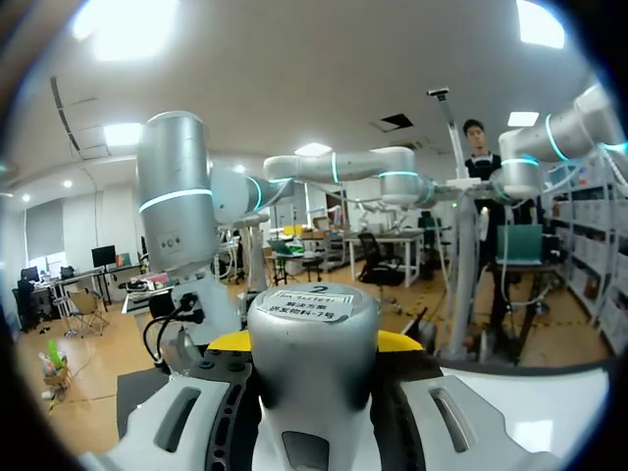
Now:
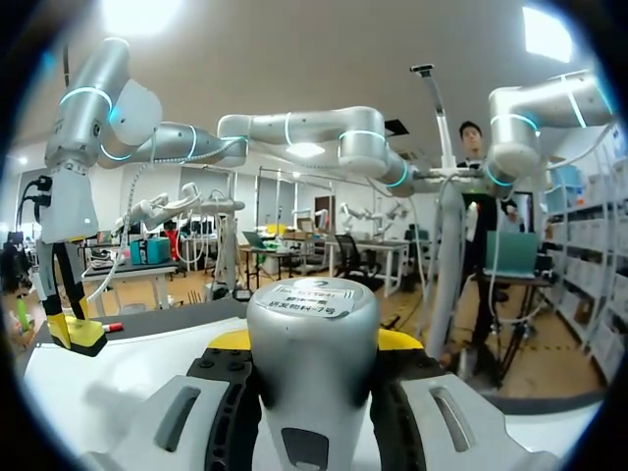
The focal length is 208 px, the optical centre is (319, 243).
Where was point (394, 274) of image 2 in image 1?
[413, 263]
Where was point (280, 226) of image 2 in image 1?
[296, 227]
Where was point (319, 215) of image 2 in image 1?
[332, 211]
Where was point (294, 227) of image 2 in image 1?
[310, 225]
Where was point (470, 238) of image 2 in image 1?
[483, 238]
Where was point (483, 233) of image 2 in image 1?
[493, 228]
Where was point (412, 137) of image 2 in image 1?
[417, 129]
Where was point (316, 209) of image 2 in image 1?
[328, 206]
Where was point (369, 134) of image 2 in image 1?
[405, 175]
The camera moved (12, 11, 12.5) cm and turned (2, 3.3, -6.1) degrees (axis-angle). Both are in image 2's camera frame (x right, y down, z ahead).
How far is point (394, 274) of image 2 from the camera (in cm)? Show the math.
Match in image 1: (413, 263)
Lens distortion: too large to triangulate
Estimated depth ≈ 332.7 cm
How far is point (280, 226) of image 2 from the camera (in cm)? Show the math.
Match in image 1: (296, 227)
Lens distortion: small
Corrected for the turn = (296, 227) rotated by (-2, -3.3, 6.1) degrees = (285, 231)
Shift in x = 285 - 280 = 5 px, too small to triangulate
Estimated depth ≈ 458.2 cm
